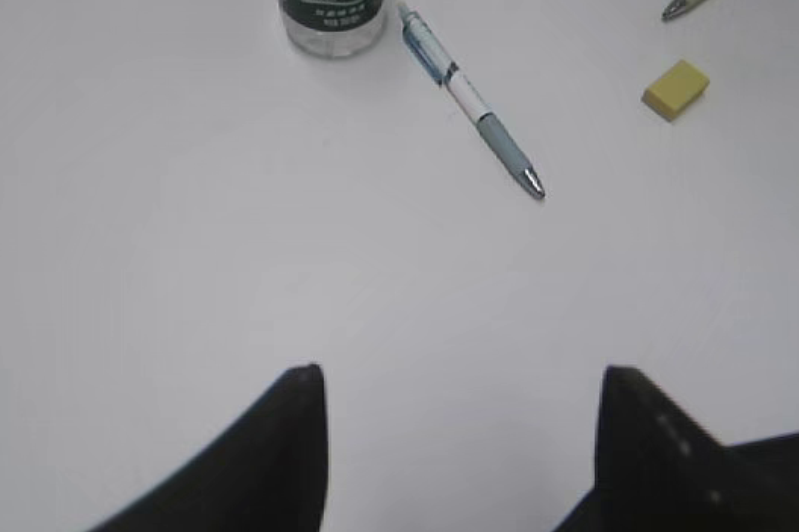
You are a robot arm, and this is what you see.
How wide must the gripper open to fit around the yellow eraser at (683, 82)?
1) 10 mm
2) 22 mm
2

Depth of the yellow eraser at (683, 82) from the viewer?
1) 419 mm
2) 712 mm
1

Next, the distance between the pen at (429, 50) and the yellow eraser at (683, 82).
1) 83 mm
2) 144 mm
2

